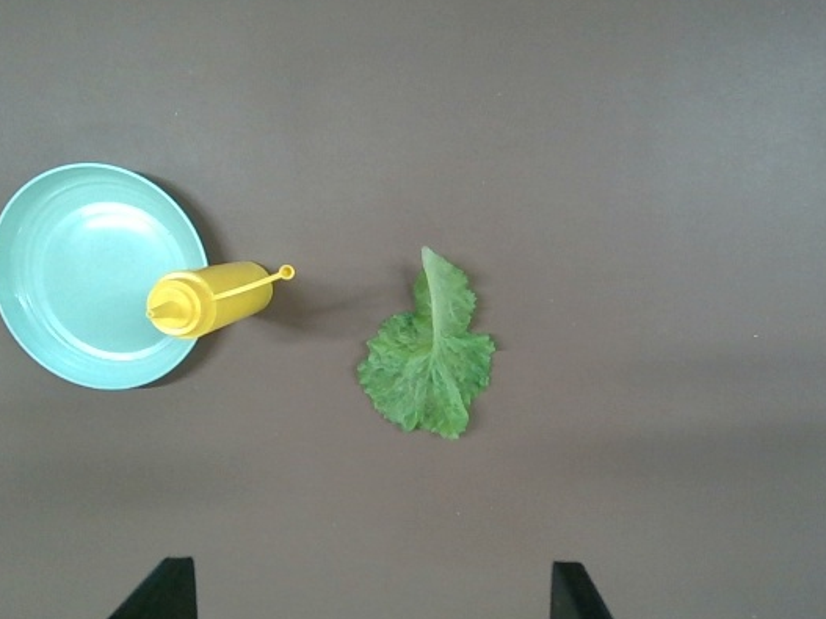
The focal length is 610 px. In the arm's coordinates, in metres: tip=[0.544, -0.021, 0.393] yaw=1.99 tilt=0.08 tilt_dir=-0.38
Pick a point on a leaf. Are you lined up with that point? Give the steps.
Leaf: at (423, 372)
Going straight down, the gripper lands at: (428, 347)
Offset right in the picture ≈ -0.004 m
Offset up in the picture ≈ -0.022 m
Picture right, in the arm's axes = (cos(yaw), sin(yaw)) = (cos(1.99), sin(1.99)) = (-0.407, 0.913)
Picture up, in the arm's axes = (-sin(yaw), cos(yaw)) = (-0.913, -0.407)
Move = offset right × picture right + offset up × picture up = -0.004 × (-0.407, 0.913) + (-0.022) × (-0.913, -0.407) = (0.022, 0.005) m
Goal = tip + move = (0.544, -0.021) + (0.022, 0.005) = (0.566, -0.016) m
Distance to move = √(0.022² + 0.005²) = 0.023 m
Lined up (within 0.02 m)? 0.023 ≥ 0.02, so no
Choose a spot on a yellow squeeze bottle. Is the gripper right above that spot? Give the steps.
Yellow squeeze bottle: at (198, 301)
Going straight down, the gripper lands at: (428, 347)
Offset right in the picture ≈ -0.148 m
Offset up in the picture ≈ 0.055 m
Picture right, in the arm's axes = (cos(yaw), sin(yaw)) = (cos(1.99), sin(1.99)) = (-0.407, 0.913)
Picture up, in the arm's axes = (-sin(yaw), cos(yaw)) = (-0.913, -0.407)
Move = offset right × picture right + offset up × picture up = -0.148 × (-0.407, 0.913) + 0.055 × (-0.913, -0.407) = (0.010, -0.158) m
Goal = tip + move = (0.544, -0.021) + (0.010, -0.158) = (0.554, -0.179) m
Distance to move = √(0.010² + (-0.158)²) = 0.158 m
Lined up (within 0.02 m)? 0.158 ≥ 0.02, so no
